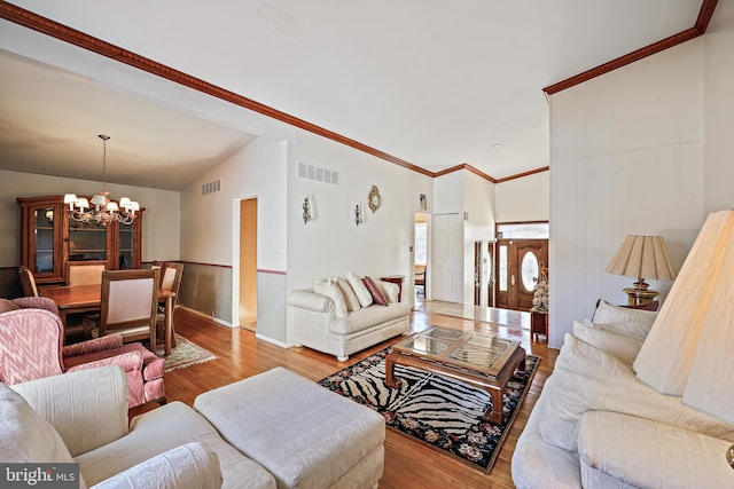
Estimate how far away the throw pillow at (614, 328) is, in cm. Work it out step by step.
Opposite edges: (581, 321), (647, 335)
Real span: about 36.2 cm
Span in the image = sqrt((647 - 581)^2 + (335 - 321)^2) = 67 px
Focal length: about 300 px
Distance from the camera = focal length * real span / span in the image = 300 * 36.2 / 67 = 162.1 cm
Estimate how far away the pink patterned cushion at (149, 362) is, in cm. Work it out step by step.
Opposite edges: (131, 343), (160, 378)
Real span: about 32.9 cm
Span in the image = sqrt((160 - 131)^2 + (378 - 343)^2) = 45 px
Distance from the camera = focal length * real span / span in the image = 300 * 32.9 / 45 = 219.3 cm
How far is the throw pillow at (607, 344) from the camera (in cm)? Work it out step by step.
Opposite edges: (573, 323), (637, 355)
Real span: about 34.1 cm
Span in the image = sqrt((637 - 573)^2 + (355 - 323)^2) = 72 px
Distance from the camera = focal length * real span / span in the image = 300 * 34.1 / 72 = 142.1 cm
